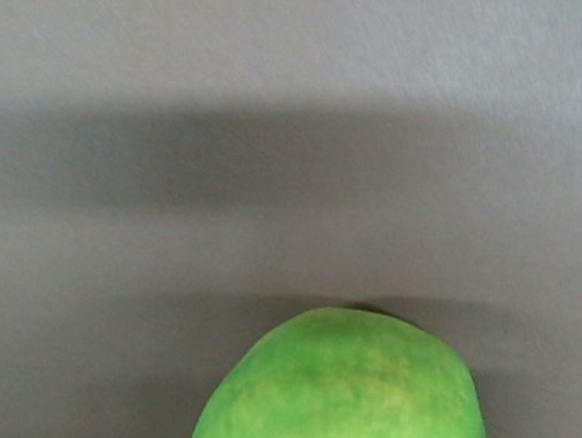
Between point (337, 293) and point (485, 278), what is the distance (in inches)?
1.73

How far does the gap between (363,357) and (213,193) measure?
0.07m

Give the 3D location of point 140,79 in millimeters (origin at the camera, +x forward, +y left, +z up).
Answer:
(194, 42, 39)

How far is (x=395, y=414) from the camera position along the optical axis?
13.6 centimetres

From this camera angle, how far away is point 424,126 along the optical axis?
0.601 ft

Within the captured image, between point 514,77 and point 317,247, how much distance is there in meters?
0.07

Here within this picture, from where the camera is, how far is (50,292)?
0.21 meters

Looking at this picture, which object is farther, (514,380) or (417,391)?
(514,380)

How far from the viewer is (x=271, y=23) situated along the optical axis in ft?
0.61

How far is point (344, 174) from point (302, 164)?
0.01 m

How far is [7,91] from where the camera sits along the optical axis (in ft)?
0.66

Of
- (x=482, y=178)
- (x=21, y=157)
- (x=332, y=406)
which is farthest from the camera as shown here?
(x=21, y=157)

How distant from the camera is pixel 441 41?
179 millimetres

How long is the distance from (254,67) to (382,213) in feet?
0.18

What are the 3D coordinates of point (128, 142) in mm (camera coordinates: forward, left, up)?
(198, 46, 22)

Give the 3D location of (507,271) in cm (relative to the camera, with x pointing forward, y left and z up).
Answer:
(18.6, -6.4, -1.5)

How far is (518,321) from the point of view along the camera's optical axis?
188 millimetres

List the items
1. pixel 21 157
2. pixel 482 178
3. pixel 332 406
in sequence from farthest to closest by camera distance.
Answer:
1. pixel 21 157
2. pixel 482 178
3. pixel 332 406

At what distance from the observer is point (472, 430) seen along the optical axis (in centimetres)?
14.4

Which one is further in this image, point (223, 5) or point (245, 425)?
point (223, 5)

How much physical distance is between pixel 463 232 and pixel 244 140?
2.69 inches

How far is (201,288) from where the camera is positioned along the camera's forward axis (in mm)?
202

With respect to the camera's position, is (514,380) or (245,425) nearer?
(245,425)
